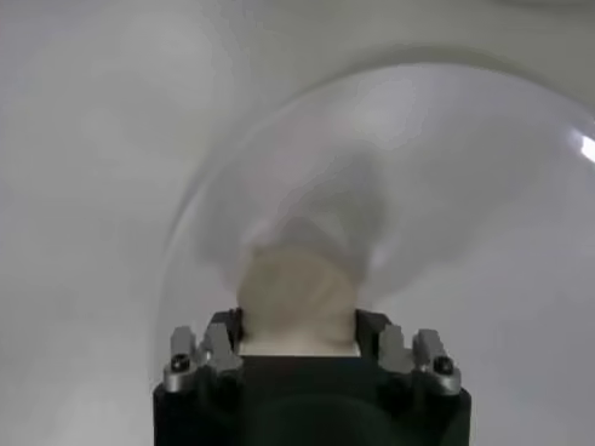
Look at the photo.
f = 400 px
The white plate at (493, 182) is at a depth of 242 millimetres.
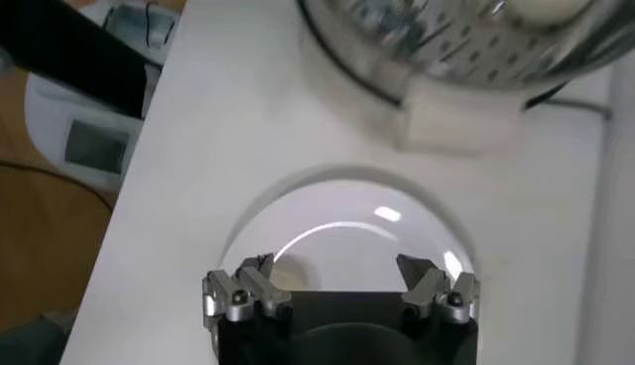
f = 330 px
The plate at (358, 218) is at a depth of 398 millimetres.
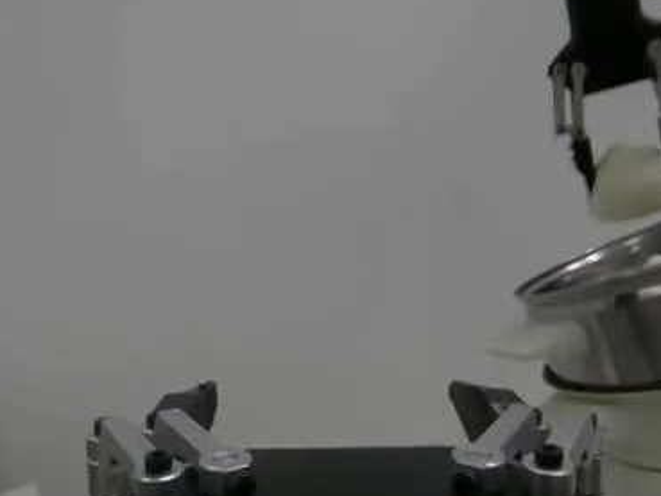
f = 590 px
The point at (355, 126) is at a depth of 713 millimetres.
